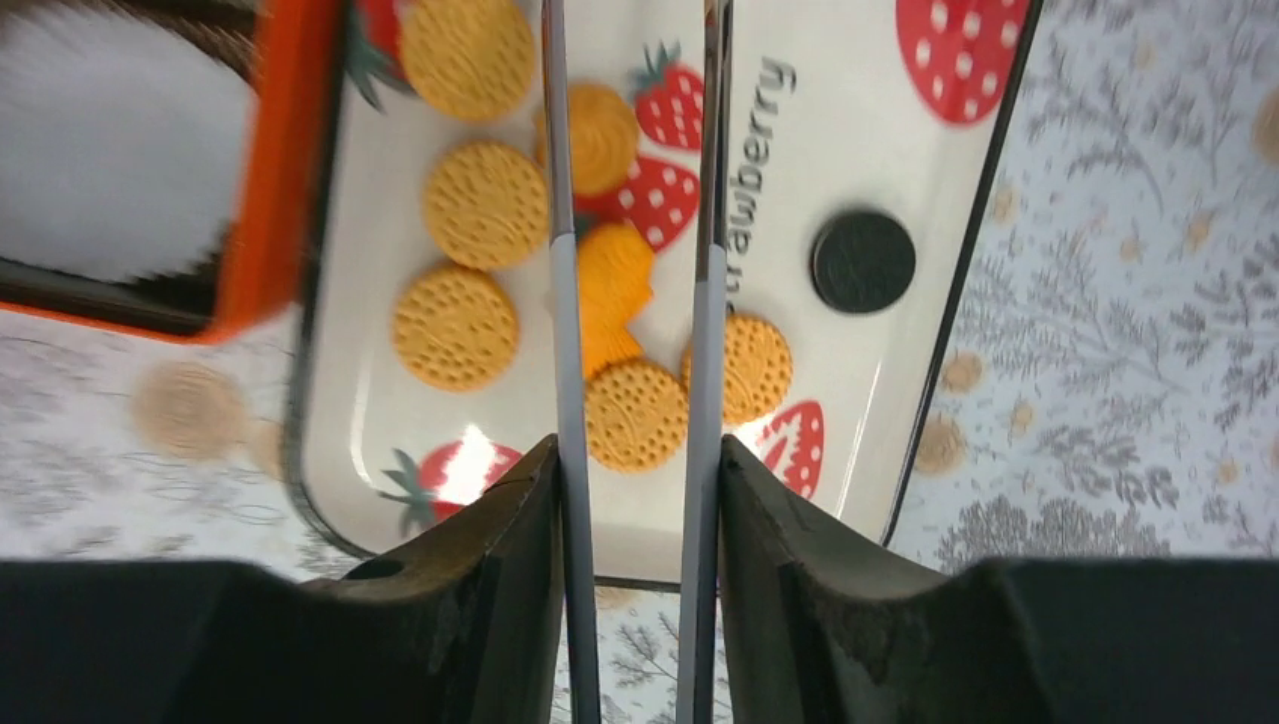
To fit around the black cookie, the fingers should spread five centimetres.
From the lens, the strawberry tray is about twenty-eight centimetres away.
